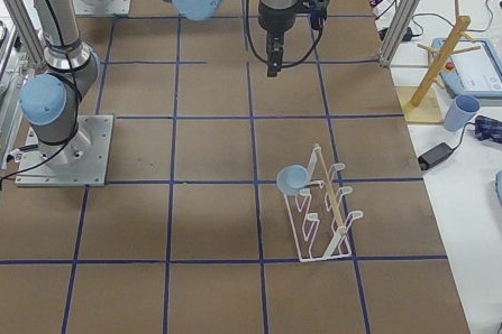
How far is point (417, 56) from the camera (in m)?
1.537
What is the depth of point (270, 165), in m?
1.205
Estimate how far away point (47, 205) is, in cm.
114.6
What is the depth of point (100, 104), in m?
1.324
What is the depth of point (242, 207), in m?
1.139
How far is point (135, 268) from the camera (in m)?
1.054
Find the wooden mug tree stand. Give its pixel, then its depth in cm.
(423, 101), 139.8 cm
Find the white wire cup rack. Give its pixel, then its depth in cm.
(320, 225), 111.1 cm
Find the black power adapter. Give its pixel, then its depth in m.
(440, 151), 1.295 m
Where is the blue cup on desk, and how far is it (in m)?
(463, 108), 1.295 m
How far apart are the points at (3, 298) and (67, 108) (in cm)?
50.1
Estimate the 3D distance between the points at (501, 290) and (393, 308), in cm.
34.0
